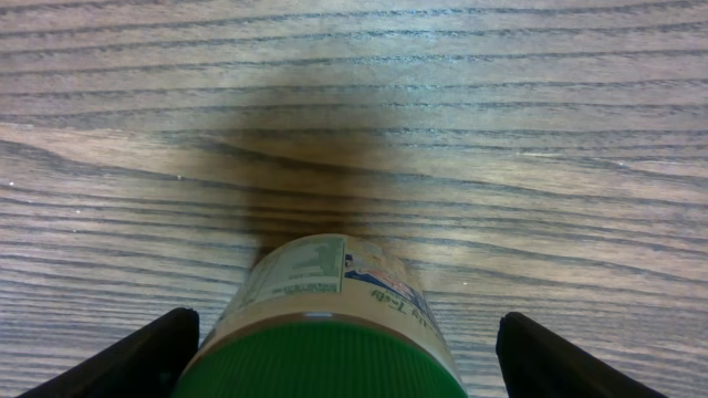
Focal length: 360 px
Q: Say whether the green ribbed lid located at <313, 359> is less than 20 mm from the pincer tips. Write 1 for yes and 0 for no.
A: 0
